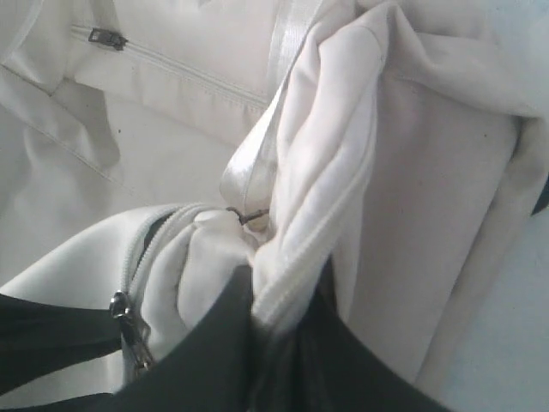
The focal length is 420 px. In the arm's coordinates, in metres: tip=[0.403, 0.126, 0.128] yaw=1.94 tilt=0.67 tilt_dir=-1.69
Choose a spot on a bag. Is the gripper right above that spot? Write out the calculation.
Bag: at (391, 159)
Where the gripper would land: (380, 249)
Error right in the picture: about 0.003 m
Error up in the picture: about 0.041 m
Picture right, in the arm's axes = (cos(yaw), sin(yaw)) = (cos(1.94), sin(1.94)) = (-0.361, 0.933)
Picture up, in the arm's axes = (-sin(yaw), cos(yaw)) = (-0.933, -0.361)
Move = error right * picture right + error up * picture up = 0.003 * (-0.361, 0.933) + 0.041 * (-0.933, -0.361) = (-0.039, -0.012) m
New position = tip + move = (0.403, 0.126) + (-0.039, -0.012) = (0.364, 0.114) m
Length of the move = sqrt((-0.039)^2 + (-0.012)^2) = 0.041 m
Lined up (within 0.02 m)? 0.041 >= 0.02, so no
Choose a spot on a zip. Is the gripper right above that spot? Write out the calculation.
Zip: at (87, 34)
Where the gripper would land: (380, 249)
Error right in the picture: about -0.241 m
Error up in the picture: about 0.133 m
Picture right, in the arm's axes = (cos(yaw), sin(yaw)) = (cos(1.94), sin(1.94)) = (-0.361, 0.933)
Picture up, in the arm's axes = (-sin(yaw), cos(yaw)) = (-0.933, -0.361)
Move = error right * picture right + error up * picture up = -0.241 * (-0.361, 0.933) + 0.133 * (-0.933, -0.361) = (-0.037, -0.273) m
New position = tip + move = (0.403, 0.126) + (-0.037, -0.273) = (0.366, -0.147) m
Length of the move = sqrt((-0.037)^2 + (-0.273)^2) = 0.275 m
Lined up (within 0.02 m)? 0.275 >= 0.02, so no
